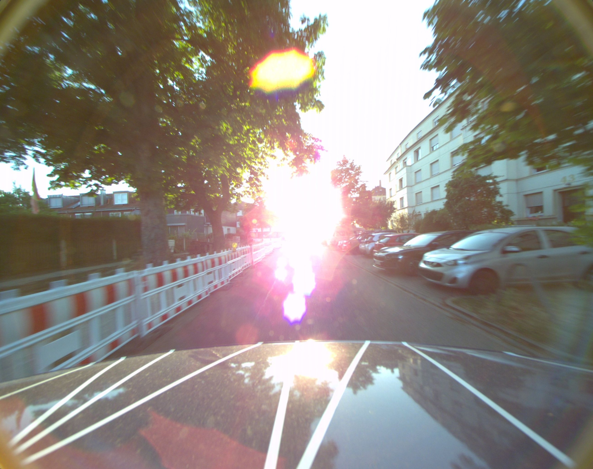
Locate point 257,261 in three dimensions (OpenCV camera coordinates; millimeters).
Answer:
(-2266, 1374, 11751)

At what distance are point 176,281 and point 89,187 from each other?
9.88 meters

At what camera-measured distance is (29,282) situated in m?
6.87

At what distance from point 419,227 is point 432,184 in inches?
305

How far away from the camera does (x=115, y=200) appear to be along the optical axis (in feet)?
101

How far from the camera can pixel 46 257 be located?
8016 millimetres

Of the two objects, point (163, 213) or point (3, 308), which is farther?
point (163, 213)

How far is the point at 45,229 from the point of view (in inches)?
315

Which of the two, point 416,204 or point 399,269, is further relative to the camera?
point 416,204

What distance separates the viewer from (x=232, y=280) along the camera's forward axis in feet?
24.2

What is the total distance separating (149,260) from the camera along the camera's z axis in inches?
262

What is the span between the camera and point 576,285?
15.1ft

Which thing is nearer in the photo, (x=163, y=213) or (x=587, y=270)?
(x=587, y=270)

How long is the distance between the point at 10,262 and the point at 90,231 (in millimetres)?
2934

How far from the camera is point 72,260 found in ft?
29.3

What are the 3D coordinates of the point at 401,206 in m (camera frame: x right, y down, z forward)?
(16.53, -4.75, 33.17)

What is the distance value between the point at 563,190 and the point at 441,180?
37.9ft

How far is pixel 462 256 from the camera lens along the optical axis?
17.4 ft

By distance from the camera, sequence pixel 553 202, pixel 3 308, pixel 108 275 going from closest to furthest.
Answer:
pixel 3 308 < pixel 108 275 < pixel 553 202

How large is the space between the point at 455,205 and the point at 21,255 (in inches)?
923

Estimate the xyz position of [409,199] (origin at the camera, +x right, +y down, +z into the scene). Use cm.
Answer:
(1633, -540, 3040)

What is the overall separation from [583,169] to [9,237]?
598 inches

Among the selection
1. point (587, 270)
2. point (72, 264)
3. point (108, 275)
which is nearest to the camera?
point (587, 270)
